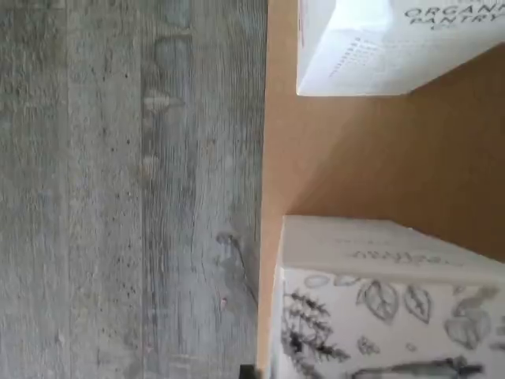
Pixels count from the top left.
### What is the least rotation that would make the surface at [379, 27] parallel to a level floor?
roughly 88°

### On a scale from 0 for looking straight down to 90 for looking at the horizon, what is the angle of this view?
roughly 5°

